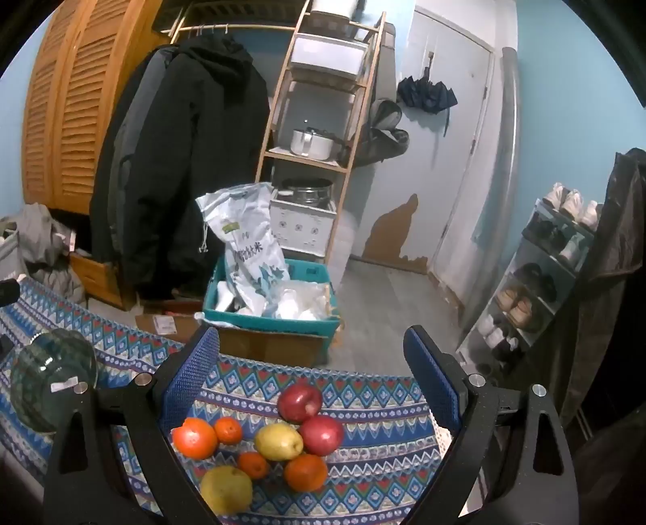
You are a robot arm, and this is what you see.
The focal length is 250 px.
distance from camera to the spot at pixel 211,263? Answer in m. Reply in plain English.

Depth: 0.707 m.

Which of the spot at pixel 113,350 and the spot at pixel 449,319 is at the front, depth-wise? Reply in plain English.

The nearer one is the spot at pixel 113,350.

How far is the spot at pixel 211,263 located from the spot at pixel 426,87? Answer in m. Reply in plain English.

Just about 1.497 m.

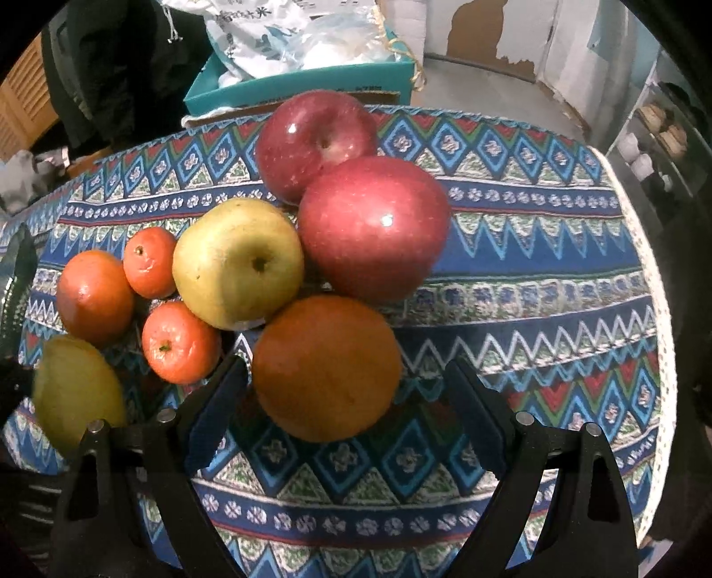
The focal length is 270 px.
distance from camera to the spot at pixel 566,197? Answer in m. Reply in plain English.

Depth: 0.159 m.

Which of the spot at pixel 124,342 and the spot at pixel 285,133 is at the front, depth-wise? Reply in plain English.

The nearer one is the spot at pixel 285,133.

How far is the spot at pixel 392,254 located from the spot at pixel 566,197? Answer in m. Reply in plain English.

Just about 0.184 m.

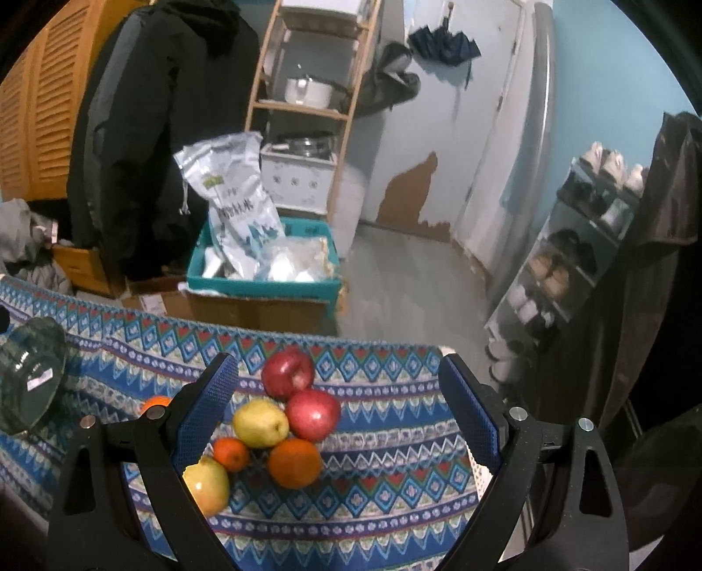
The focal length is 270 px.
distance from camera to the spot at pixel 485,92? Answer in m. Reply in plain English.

Depth: 1.183 m.

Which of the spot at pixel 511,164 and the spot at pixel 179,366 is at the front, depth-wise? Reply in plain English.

The nearer one is the spot at pixel 179,366.

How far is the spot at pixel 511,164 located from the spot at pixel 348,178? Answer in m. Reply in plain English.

Just about 1.065 m.

